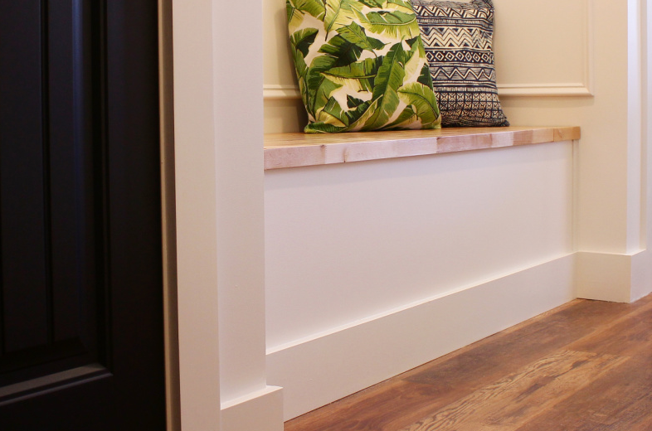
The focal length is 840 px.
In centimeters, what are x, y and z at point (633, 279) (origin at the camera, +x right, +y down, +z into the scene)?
(95, 20, 258)

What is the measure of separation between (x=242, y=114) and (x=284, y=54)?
109 centimetres

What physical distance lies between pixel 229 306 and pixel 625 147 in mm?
1658

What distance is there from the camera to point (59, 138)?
108cm

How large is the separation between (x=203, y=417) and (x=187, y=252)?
0.81 ft

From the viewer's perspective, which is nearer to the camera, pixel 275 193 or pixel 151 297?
pixel 151 297

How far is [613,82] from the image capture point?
2.53 meters

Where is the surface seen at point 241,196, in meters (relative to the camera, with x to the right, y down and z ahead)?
(-0.13, -0.03, 1.30)

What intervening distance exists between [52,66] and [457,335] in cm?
132

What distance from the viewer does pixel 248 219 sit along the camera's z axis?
1313 millimetres

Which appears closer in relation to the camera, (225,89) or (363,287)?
(225,89)

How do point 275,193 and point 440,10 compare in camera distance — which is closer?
point 275,193

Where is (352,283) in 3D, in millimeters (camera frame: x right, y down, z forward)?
(57, 142, 1780)

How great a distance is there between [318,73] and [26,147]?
1256mm

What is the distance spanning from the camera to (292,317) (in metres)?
1.63

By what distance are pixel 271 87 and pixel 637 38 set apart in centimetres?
117

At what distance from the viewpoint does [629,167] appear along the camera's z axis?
2.55m

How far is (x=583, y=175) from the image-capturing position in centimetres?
264

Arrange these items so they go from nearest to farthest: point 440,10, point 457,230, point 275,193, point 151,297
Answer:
1. point 151,297
2. point 275,193
3. point 457,230
4. point 440,10

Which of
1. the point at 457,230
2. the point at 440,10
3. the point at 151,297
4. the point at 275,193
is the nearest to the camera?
the point at 151,297

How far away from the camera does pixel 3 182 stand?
103cm

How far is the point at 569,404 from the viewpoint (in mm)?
1640

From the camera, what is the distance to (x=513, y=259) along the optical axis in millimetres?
2376
